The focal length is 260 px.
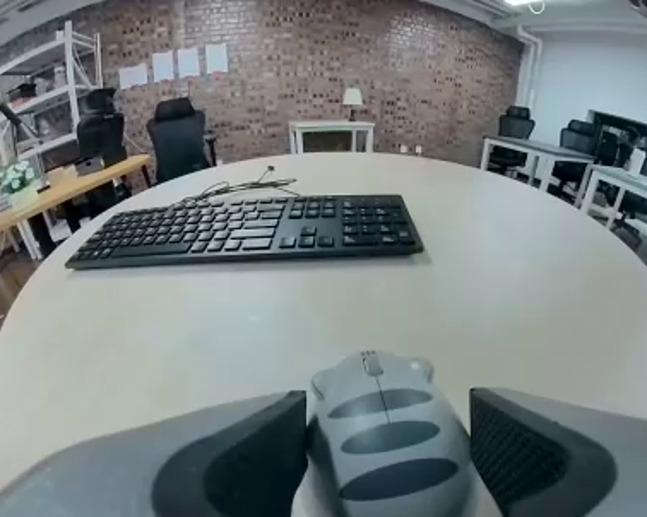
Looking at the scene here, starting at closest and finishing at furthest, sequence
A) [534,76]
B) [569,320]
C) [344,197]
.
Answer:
[569,320] → [344,197] → [534,76]

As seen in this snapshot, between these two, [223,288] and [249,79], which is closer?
[223,288]

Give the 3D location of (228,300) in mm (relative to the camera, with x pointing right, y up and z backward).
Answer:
(-81, -35, -218)

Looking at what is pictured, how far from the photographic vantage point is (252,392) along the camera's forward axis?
145 millimetres

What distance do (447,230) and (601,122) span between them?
169.75 inches

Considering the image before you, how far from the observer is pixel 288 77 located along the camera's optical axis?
2518 millimetres

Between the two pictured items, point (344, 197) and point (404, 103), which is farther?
point (404, 103)

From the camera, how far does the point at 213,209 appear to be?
1.102 feet

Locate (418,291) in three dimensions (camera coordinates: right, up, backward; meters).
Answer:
(0.079, -0.028, -0.205)

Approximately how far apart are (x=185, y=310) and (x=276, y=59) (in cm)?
308.3

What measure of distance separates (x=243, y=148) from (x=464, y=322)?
121.72 inches

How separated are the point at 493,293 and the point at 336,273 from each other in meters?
0.145

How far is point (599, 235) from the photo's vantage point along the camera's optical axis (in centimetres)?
27.0

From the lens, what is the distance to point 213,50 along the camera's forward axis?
7.218 ft

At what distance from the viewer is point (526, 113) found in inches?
97.33

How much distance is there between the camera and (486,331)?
15.9cm

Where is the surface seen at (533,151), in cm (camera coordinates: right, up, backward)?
(173.5, 95.8, -164.0)

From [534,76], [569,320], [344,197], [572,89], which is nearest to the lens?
[569,320]

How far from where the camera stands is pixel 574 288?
0.181m

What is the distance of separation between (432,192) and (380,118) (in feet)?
10.022

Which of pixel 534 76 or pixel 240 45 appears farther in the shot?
pixel 534 76

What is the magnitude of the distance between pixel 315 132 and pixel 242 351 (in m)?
3.140

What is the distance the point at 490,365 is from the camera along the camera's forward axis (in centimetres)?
13.5
